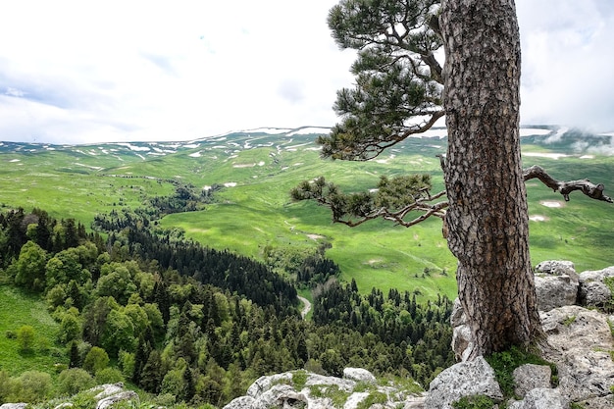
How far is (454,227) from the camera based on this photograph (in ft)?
26.0

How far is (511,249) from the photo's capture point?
7.72 metres

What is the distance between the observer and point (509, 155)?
7227 mm

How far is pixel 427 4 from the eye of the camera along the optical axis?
491 inches

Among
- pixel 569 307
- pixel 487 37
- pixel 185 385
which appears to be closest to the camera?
pixel 487 37

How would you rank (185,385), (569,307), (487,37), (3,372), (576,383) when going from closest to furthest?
1. (487,37)
2. (576,383)
3. (569,307)
4. (3,372)
5. (185,385)

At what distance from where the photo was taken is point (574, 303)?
47.5 feet

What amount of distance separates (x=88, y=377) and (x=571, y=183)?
7074cm

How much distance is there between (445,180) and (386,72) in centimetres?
671

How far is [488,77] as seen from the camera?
6949 mm

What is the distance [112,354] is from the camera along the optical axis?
7575 cm

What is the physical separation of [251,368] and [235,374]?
3.64m

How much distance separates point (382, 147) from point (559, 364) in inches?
363

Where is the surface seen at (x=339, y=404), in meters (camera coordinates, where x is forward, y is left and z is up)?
(16.84, -1.67, -10.14)

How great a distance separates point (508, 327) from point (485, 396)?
6.04 ft

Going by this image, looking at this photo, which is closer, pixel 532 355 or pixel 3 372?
pixel 532 355

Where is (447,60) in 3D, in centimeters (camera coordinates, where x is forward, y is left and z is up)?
(738, -313, 320)

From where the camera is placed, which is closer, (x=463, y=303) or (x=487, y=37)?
(x=487, y=37)

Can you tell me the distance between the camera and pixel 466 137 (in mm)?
7191

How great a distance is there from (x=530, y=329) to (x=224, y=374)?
249ft

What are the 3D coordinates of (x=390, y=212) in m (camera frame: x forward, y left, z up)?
(14.98, -3.78, -0.35)

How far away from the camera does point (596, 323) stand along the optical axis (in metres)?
10.7

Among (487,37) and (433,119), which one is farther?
(433,119)
